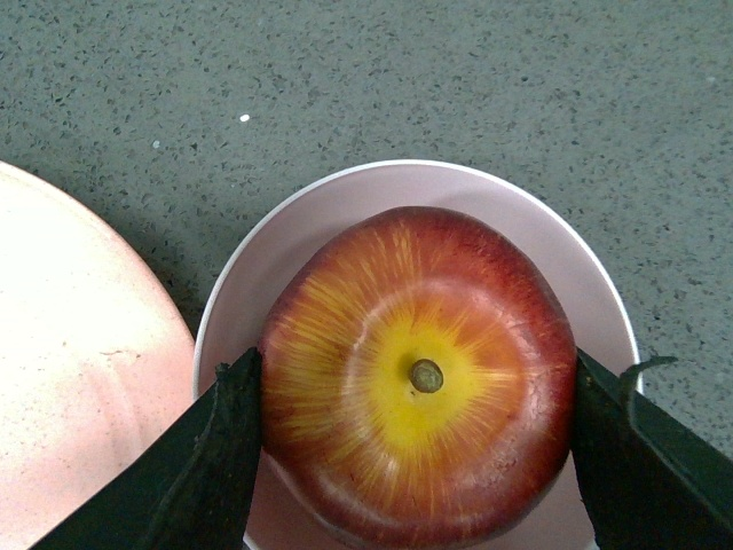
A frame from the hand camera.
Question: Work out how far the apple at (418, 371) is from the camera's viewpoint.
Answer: 9 cm.

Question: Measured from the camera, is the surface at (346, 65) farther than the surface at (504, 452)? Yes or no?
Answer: Yes.

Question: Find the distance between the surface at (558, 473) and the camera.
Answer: 9 cm.

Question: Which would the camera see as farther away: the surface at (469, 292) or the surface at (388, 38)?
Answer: The surface at (388, 38).

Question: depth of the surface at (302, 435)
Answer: 9 cm.

